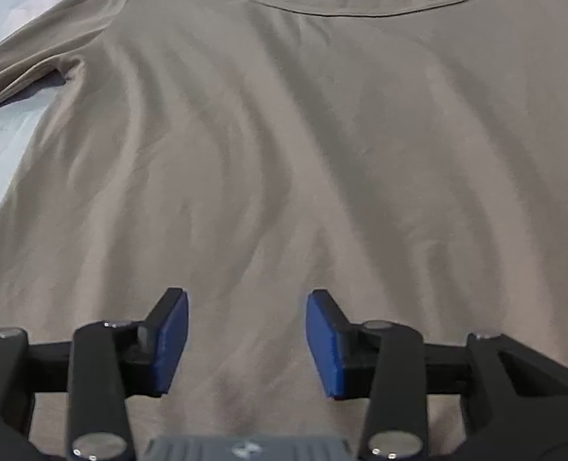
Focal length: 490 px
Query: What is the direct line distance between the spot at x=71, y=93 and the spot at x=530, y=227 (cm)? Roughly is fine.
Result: Looks like 29 cm.
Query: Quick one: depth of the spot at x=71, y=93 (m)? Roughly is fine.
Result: Depth: 0.32 m.
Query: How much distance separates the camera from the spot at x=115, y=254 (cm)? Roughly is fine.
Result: The depth is 25 cm.
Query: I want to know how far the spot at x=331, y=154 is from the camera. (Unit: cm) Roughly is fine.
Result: Its depth is about 25 cm.
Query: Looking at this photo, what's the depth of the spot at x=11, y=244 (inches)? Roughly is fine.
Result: About 10 in.
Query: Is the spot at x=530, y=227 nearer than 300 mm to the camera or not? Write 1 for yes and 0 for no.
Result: 1
